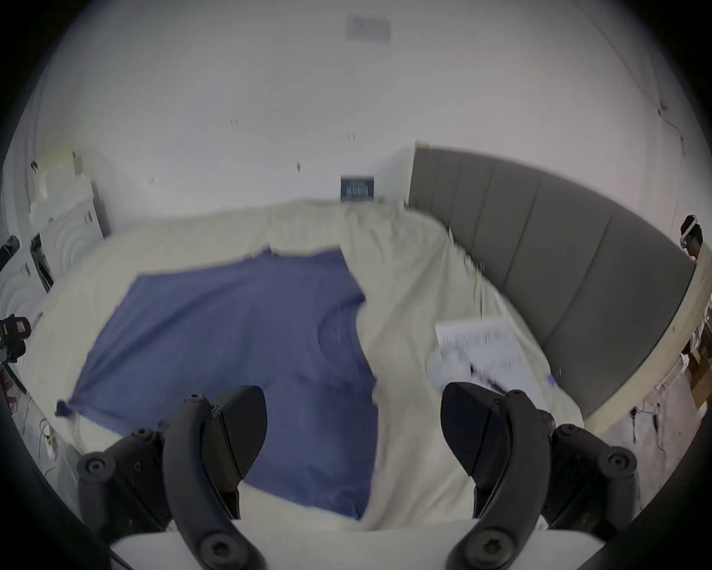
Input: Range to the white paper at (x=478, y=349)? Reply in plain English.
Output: Looks like 33.9 cm.
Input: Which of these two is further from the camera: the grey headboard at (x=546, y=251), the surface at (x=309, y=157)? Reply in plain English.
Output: Farther: the surface at (x=309, y=157)
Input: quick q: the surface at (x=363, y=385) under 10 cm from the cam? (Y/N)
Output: N.
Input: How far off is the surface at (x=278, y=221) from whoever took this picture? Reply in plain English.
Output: I'd say 89.6 cm.
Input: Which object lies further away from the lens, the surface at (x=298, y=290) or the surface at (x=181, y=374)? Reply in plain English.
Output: The surface at (x=298, y=290) sits farther back.
